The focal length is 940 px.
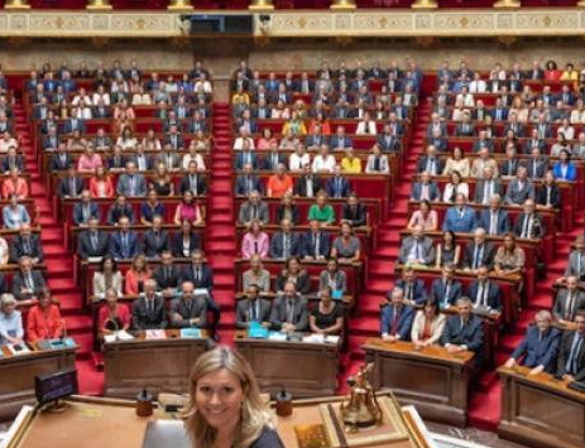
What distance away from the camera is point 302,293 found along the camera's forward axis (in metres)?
11.0

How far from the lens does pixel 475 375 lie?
9.98m

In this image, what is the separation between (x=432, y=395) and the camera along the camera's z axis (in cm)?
956

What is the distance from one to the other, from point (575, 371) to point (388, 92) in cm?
963

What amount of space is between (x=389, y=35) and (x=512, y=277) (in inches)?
465

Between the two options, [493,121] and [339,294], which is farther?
[493,121]

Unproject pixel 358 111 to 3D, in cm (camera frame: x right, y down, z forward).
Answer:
(116, -201, 1685)

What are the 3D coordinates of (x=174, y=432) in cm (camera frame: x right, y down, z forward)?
(-64, 114, 515)

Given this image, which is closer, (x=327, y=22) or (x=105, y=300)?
(x=105, y=300)

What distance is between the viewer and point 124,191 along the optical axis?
13.0 meters

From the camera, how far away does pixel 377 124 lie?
15921mm

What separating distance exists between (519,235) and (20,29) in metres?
13.3

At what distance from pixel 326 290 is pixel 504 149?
17.9 ft

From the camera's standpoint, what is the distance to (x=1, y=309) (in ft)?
32.0

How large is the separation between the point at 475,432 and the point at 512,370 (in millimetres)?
728

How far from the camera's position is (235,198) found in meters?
13.4

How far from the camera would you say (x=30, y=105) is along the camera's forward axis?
1771cm

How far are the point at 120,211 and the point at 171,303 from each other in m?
2.16

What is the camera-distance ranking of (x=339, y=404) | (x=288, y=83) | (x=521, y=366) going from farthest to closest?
(x=288, y=83) → (x=521, y=366) → (x=339, y=404)

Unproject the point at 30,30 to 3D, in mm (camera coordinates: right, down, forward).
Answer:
(-5914, -4373, 20769)

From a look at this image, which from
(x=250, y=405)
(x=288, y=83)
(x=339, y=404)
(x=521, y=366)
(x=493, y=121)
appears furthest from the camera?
(x=288, y=83)

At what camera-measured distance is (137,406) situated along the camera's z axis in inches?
218

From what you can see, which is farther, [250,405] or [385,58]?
[385,58]
